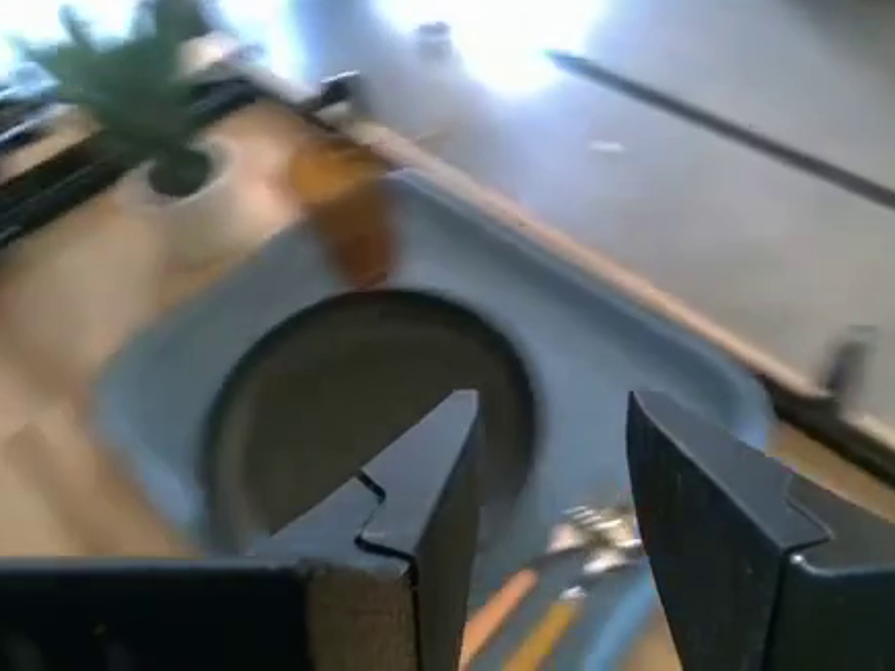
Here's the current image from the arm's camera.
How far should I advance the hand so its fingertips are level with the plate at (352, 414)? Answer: Close to 0.358 meters.
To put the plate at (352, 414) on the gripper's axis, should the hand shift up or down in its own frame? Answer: Go down.
